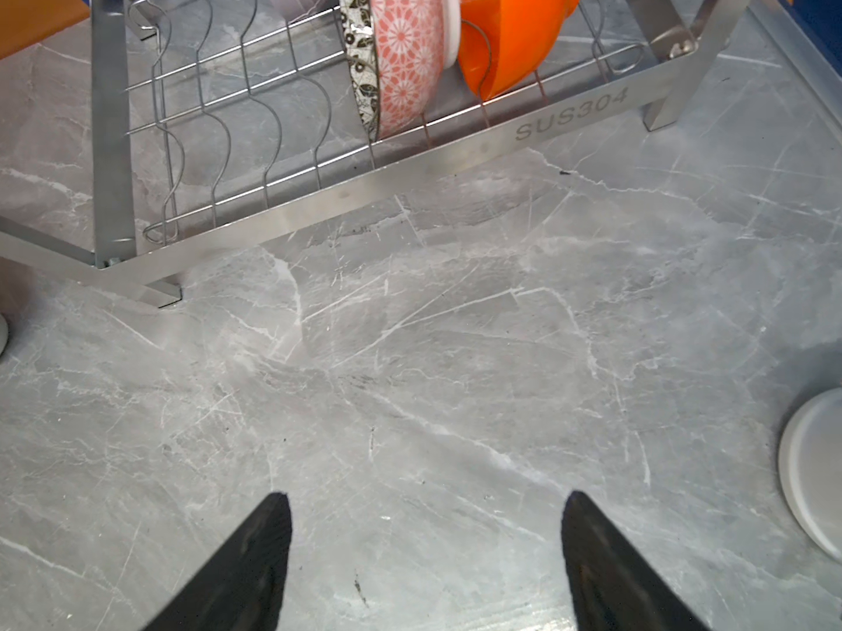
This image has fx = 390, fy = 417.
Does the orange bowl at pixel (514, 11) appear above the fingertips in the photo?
Yes.
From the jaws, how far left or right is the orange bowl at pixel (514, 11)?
Just about 4.1 cm to the right.
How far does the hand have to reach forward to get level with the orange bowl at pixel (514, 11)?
That'd be 16.5 cm.
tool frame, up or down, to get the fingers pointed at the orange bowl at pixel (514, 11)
It's up.
